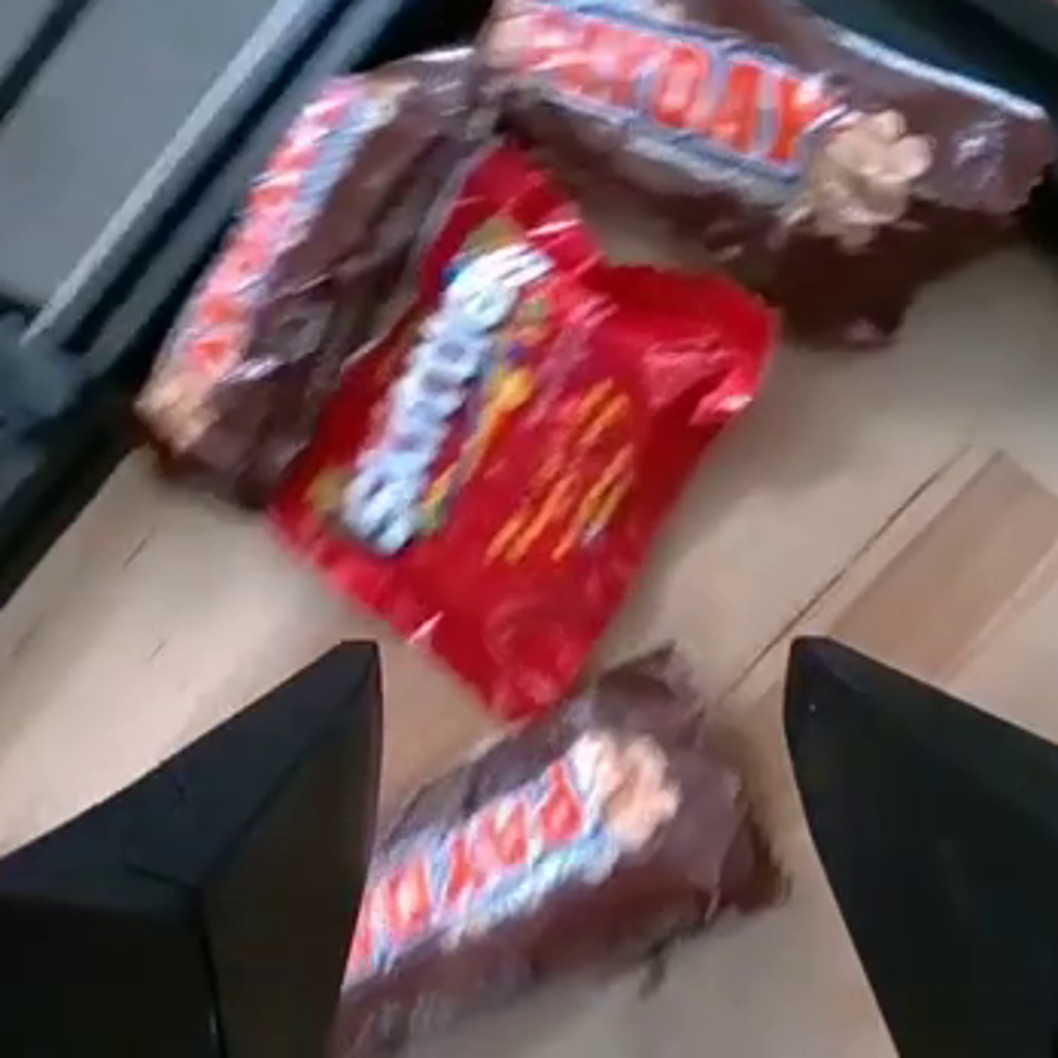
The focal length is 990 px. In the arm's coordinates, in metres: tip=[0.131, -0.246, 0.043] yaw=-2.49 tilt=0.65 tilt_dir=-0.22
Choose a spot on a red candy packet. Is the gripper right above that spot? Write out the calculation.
Red candy packet: pixel (536, 402)
Where the gripper would land: (717, 664)
Offset right in the picture ≈ -0.025 m
Offset up in the picture ≈ 0.042 m
Picture right, in the arm's axes = (cos(yaw), sin(yaw)) = (cos(-2.49), sin(-2.49)) = (-0.795, -0.606)
Picture up, in the arm's axes = (-sin(yaw), cos(yaw)) = (0.606, -0.795)
Move = offset right × picture right + offset up × picture up = -0.025 × (-0.795, -0.606) + 0.042 × (0.606, -0.795) = (0.045, -0.018) m
Target = tip + move = (0.131, -0.246) + (0.045, -0.018) = (0.176, -0.264) m
Distance to move = √(0.045² + (-0.018)²) = 0.048 m
Lined up (within 0.02 m)? 0.048 ≥ 0.02, so no
